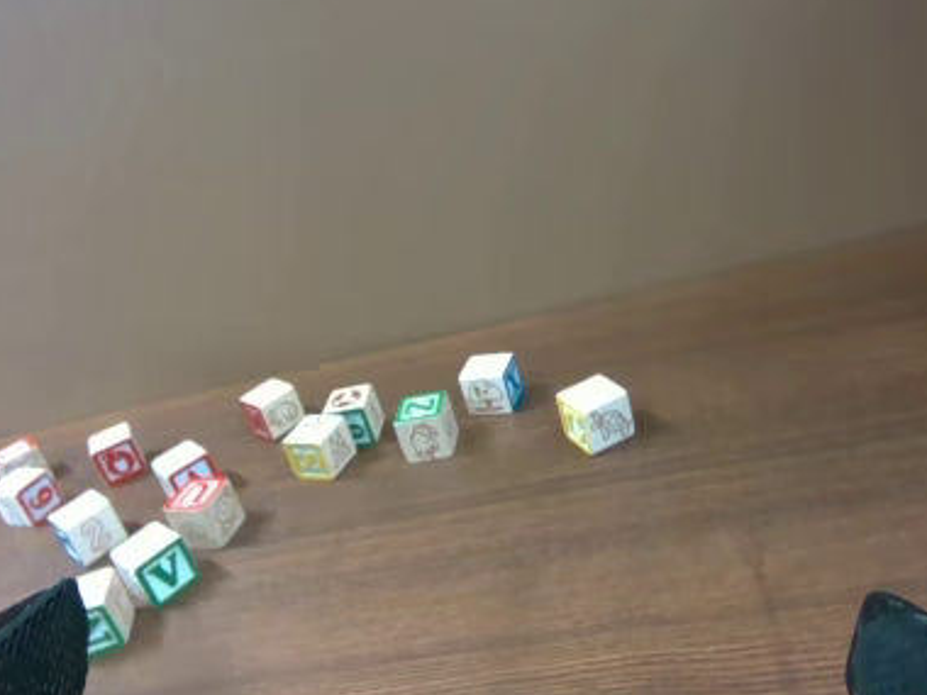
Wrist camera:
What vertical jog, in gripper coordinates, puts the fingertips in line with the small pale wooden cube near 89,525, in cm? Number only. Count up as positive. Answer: -22.8
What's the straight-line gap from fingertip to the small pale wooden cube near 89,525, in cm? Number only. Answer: 45.0
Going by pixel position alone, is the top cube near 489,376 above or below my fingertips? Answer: above
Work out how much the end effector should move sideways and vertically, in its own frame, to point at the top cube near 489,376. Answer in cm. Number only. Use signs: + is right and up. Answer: (1.0, -15.7)
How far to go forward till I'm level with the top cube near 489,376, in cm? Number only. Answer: 37.1
